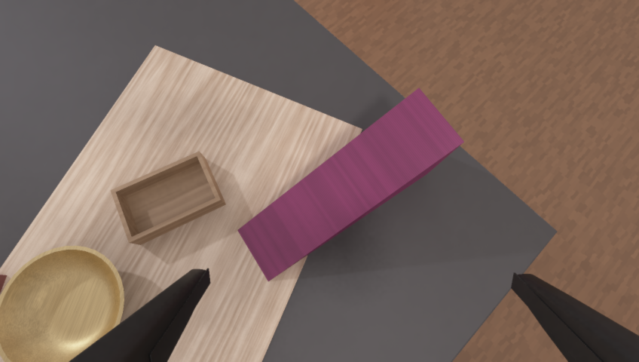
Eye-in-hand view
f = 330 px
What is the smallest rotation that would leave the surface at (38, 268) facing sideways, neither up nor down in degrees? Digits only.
32
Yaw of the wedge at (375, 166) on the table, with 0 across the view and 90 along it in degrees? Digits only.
34
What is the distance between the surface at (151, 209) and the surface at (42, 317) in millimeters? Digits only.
114
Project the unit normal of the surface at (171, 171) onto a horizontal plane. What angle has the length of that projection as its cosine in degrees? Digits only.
3
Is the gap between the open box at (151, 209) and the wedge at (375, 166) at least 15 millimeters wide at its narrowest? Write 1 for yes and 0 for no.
1
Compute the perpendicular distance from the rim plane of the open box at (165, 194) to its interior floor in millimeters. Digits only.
16
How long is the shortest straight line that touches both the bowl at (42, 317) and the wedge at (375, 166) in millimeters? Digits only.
94
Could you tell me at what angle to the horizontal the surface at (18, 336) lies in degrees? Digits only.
53
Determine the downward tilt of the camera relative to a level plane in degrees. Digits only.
74
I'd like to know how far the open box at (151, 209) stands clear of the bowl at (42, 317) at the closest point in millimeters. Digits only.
18
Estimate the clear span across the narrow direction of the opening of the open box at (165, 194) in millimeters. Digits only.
42
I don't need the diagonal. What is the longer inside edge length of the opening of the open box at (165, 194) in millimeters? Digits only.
73
